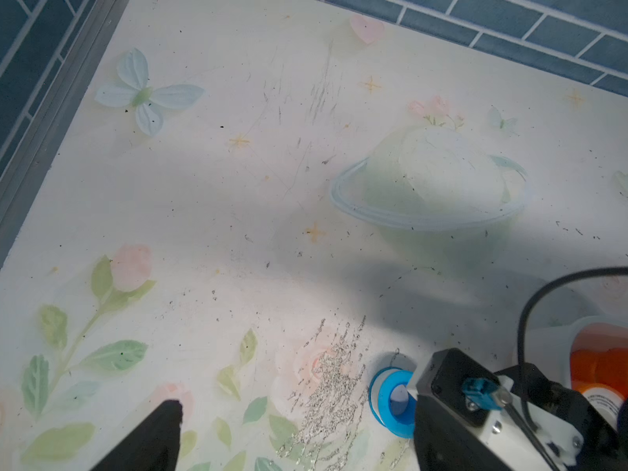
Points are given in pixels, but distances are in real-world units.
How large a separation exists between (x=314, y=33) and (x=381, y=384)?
16.92 inches

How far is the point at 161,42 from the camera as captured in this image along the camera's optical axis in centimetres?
33.9

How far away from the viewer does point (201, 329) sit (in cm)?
24.7

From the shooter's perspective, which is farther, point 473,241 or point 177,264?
point 473,241

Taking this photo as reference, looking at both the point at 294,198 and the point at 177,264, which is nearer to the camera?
the point at 177,264

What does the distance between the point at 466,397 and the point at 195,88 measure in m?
0.395

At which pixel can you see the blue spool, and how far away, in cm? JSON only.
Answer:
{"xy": [392, 401], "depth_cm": 26.0}

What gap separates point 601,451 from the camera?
0.162 metres

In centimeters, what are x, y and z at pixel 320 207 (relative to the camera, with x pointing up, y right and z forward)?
(2.9, 0.6, 31.0)

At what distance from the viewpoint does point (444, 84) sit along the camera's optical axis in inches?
16.19

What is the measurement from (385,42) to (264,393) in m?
0.465

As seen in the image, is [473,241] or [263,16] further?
[263,16]

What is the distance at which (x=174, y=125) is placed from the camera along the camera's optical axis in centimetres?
30.8

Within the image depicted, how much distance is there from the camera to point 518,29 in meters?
0.432

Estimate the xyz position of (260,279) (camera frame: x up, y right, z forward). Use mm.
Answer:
(-44, -57, 273)

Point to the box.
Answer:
[549, 346]

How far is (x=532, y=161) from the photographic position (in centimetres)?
39.9

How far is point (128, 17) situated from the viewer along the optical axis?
1.122 ft

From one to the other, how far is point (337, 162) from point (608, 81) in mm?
511
